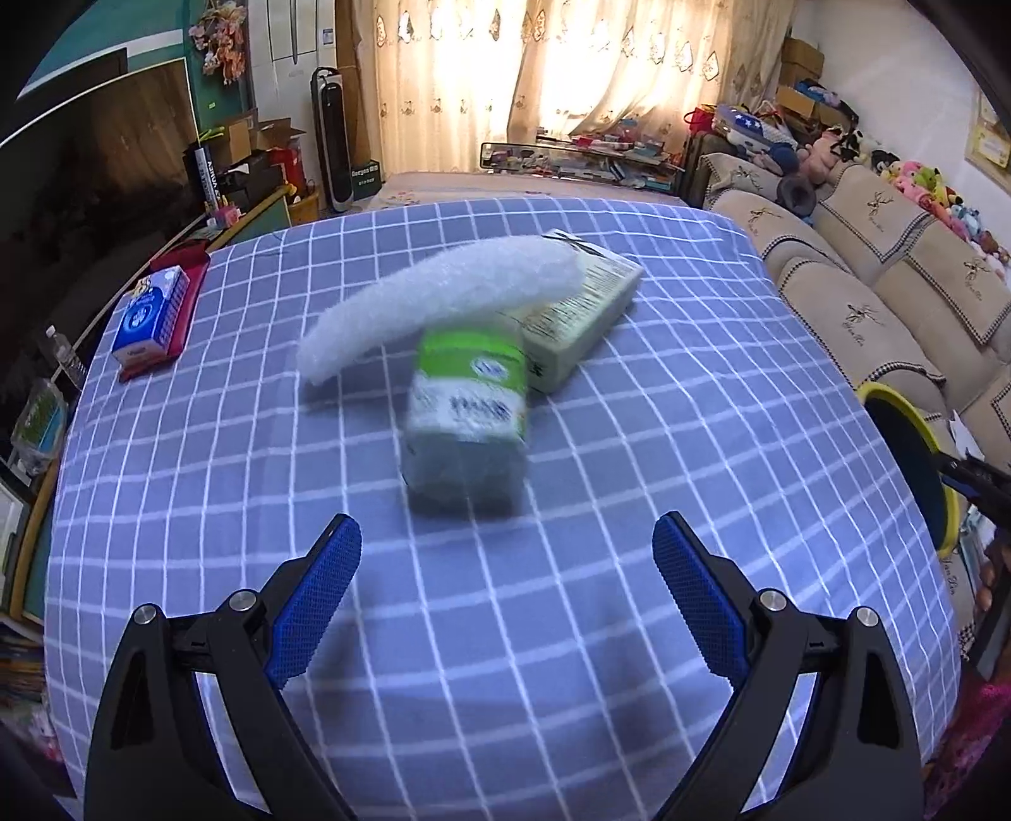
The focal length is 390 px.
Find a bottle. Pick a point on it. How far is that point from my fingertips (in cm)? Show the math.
Where the fingertips would meet: at (502, 517), depth ≈ 13.1 cm
Bottle: at (465, 423), depth ≈ 12.6 cm
Ahead = object depth − fingertip depth = 12.6 − 13.1 = -0.5 cm
Right of the fingertips ≈ -1.2 cm
Down from the fingertips ≈ -3.2 cm
Distance = √(ahead² + right² + down²) = √((-0.5)² + (-1.2)² + (-3.2)²) = 3.5 cm
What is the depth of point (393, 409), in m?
0.19
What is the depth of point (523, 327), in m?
0.18
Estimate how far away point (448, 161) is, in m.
2.15
